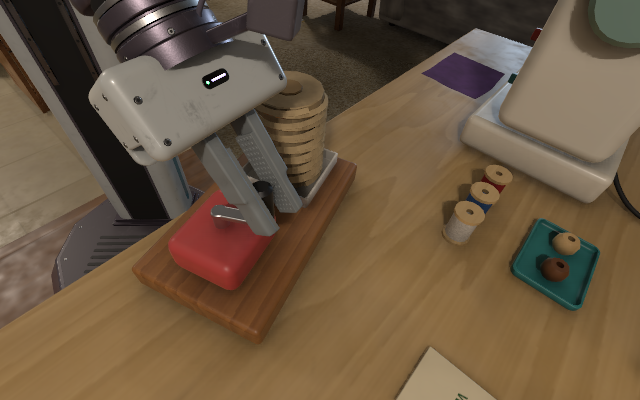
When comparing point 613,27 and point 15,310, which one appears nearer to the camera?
point 613,27

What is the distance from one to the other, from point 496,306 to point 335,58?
225.7 centimetres

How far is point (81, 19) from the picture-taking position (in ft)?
1.83

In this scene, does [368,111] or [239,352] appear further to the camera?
[368,111]

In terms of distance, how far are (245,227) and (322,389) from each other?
0.497 ft

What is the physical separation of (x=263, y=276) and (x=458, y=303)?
0.20 meters

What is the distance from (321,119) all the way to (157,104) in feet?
0.57

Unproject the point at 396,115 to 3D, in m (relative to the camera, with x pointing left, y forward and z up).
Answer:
(-0.128, 0.543, 0.141)

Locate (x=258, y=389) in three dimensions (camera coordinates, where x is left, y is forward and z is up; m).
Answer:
(0.051, 0.270, -0.157)

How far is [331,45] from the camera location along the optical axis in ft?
7.97

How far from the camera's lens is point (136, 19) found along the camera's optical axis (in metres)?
0.17

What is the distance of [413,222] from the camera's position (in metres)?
0.40

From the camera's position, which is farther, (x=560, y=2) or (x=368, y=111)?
(x=368, y=111)

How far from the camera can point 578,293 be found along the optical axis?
342 millimetres

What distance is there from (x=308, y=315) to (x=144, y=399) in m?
0.15

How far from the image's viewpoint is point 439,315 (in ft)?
1.05

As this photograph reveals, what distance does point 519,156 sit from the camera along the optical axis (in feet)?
1.48

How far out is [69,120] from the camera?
0.70 meters

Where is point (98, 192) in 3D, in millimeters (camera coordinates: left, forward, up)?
(934, 1373, 32)

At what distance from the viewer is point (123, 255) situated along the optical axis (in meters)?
0.34

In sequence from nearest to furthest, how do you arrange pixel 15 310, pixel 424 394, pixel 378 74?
pixel 424 394, pixel 15 310, pixel 378 74

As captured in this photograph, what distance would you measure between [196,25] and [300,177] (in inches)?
7.76

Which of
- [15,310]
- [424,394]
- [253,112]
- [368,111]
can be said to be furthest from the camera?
[15,310]
